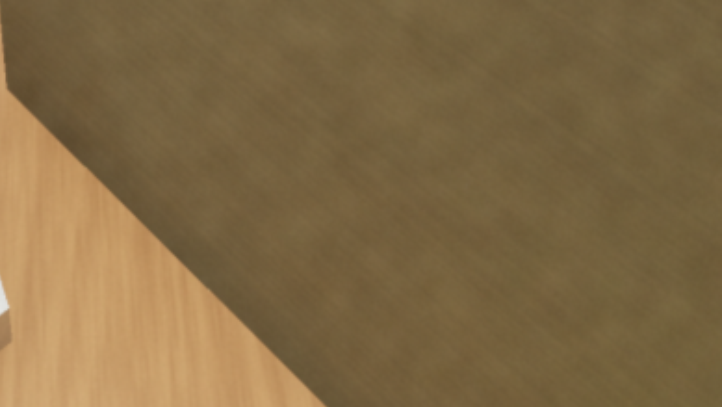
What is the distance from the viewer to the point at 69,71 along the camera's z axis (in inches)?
18.92

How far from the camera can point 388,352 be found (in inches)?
15.43

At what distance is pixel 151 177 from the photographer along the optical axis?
465mm

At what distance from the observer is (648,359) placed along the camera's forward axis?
1.017 feet
